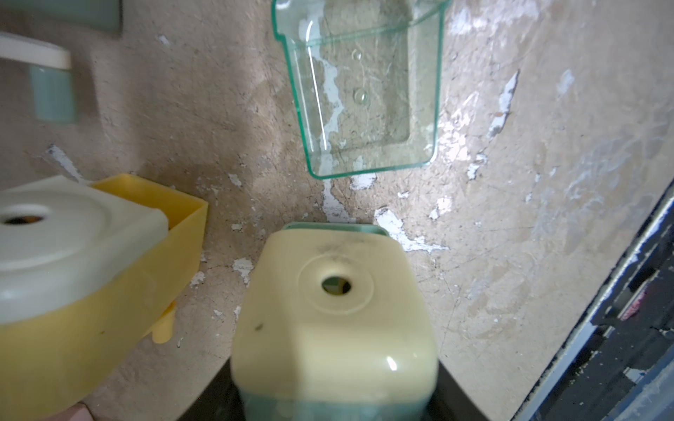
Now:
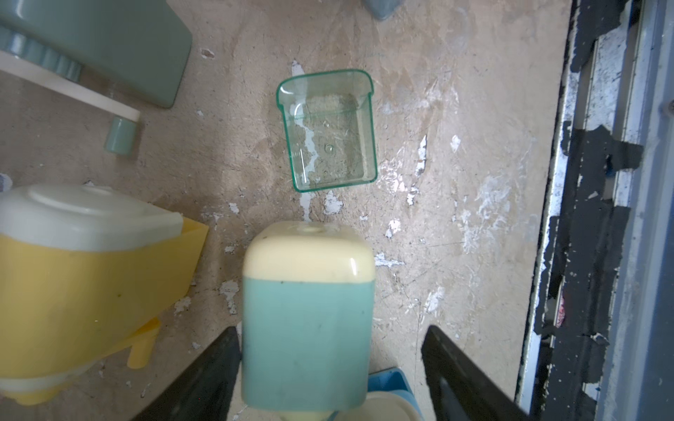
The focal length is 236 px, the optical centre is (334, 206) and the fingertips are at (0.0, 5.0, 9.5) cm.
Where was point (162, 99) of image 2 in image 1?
[98, 23]
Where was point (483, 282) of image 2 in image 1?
[545, 272]
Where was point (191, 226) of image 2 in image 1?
[183, 213]
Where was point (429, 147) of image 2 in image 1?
[518, 92]
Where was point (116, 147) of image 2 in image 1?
[52, 114]
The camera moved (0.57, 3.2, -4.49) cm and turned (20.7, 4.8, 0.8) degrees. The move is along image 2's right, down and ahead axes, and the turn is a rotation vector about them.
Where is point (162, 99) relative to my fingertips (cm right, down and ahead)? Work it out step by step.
Match in image 1: (98, 23)
Lens distortion: small
With the camera's turn undone = (98, 23) rotated by (-20.7, -4.8, -0.8) degrees = (103, 127)
Disparity in x = 103 − 162 = -59 px
Pixels from centre = 103 − 334 = -231 px
Depth = (focal length × move right − pixels from centre × move ahead) ÷ disparity = (236 × 0.57 − (-231) × (-4.49)) ÷ (-59) = (134.52 − 1037.19) ÷ (-59) = -902.67 ÷ (-59) = 15.3 cm
Right of the camera ≈ -11.2 cm
Down from the camera ≈ -6.5 cm
From the fingertips = (right, down, depth) − fingertips = (-11.2, -6.5, 15.3) − (0.0, 5.0, 9.5) = (-11.2, -11.5, 5.8) cm
Between the fingers? no
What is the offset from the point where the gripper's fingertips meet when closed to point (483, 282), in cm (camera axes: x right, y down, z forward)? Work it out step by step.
Match in image 1: (545, 272)
Lens distortion: small
With the camera's turn undone = (545, 272) rotated by (-20.7, -4.8, -0.8) degrees = (547, 366)
Disparity in y = 366 − 282 = 84 px
Pixels from centre = 366 − 206 = 160 px
Depth = (focal length × move down − pixels from centre × move ahead) ÷ disparity = (236 × 3.2 − 160 × (-4.49)) ÷ 84 = (755.2 − (-718.4)) ÷ 84 = 1473.6 ÷ 84 = 17.5 cm
Right of the camera ≈ 11.1 cm
Down from the camera ≈ 5.3 cm
From the fingertips = (right, down, depth) − fingertips = (11.1, 5.3, 17.5) − (0.0, 5.0, 9.5) = (11.1, 0.3, 8.0) cm
Between the fingers? no
